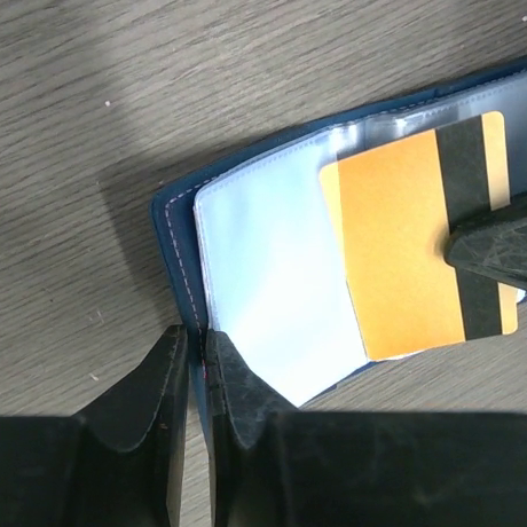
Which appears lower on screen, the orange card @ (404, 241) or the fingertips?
The fingertips
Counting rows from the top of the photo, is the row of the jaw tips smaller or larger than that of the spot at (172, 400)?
Smaller
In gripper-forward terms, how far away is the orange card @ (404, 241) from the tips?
3.3 centimeters
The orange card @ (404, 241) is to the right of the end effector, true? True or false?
True
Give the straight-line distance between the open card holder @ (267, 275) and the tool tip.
3.2 centimeters
